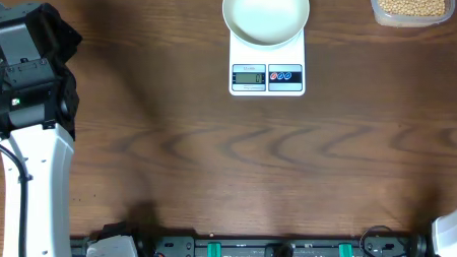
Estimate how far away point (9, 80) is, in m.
0.649
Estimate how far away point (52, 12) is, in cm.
67.5
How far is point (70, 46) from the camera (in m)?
0.679
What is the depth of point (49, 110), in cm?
49.9
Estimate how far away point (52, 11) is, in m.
0.675
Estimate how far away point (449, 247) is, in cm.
63.4
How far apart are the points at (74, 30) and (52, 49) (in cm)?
13.7
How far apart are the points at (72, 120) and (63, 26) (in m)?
0.195
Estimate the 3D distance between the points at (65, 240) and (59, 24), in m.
0.336
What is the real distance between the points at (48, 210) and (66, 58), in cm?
29.3
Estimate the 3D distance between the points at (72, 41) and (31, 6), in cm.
15.0
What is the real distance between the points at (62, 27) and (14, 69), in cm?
15.9
